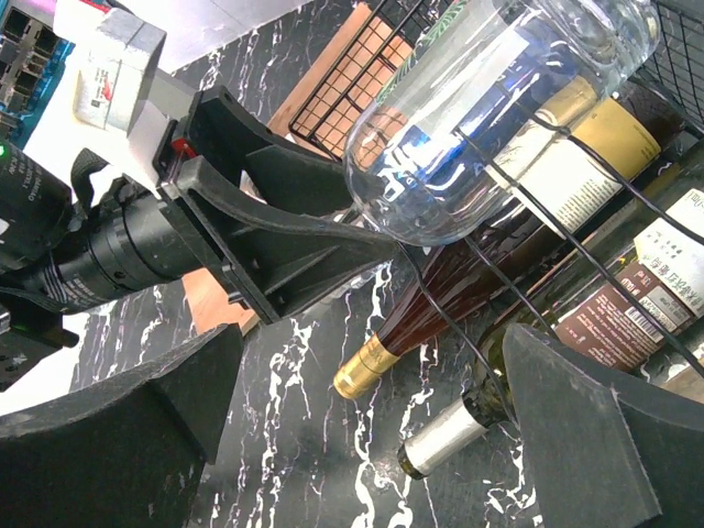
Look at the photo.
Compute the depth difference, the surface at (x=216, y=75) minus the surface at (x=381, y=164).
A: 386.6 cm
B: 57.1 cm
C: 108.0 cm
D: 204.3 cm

B

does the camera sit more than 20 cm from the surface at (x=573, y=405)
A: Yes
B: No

B

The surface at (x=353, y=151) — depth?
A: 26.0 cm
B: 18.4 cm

A

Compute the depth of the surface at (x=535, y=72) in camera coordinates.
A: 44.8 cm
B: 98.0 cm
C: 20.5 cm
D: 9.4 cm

C

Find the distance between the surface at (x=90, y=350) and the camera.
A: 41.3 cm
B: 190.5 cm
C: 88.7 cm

C

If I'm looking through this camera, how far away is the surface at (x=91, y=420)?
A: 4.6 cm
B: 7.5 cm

B

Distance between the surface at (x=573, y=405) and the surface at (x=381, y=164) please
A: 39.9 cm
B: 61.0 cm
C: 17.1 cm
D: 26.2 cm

C

